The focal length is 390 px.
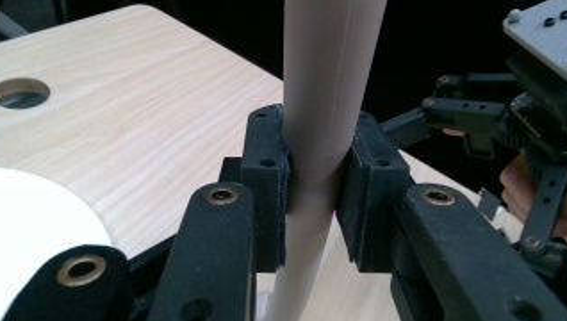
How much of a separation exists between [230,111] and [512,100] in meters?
0.29

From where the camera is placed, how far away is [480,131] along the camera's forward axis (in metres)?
0.24

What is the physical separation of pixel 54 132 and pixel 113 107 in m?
0.06

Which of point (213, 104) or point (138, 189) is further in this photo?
point (213, 104)

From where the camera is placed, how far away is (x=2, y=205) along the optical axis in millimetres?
277

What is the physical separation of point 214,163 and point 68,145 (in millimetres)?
132

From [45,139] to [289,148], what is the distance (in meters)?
0.33

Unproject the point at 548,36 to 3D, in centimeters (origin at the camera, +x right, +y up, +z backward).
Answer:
(12.1, 5.7, -17.3)

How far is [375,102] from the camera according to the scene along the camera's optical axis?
1.29 m

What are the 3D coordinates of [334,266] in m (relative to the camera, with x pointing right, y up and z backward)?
(0.044, -0.091, -0.338)

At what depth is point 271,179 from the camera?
0.08 metres

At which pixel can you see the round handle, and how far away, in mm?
(332, 59), 71 mm

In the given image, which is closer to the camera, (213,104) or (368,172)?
(368,172)

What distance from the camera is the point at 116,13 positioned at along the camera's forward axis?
0.53m

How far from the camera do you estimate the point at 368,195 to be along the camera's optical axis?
0.08 metres

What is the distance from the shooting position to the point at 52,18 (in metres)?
1.55

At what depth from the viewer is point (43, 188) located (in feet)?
0.97

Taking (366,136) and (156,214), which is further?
(156,214)
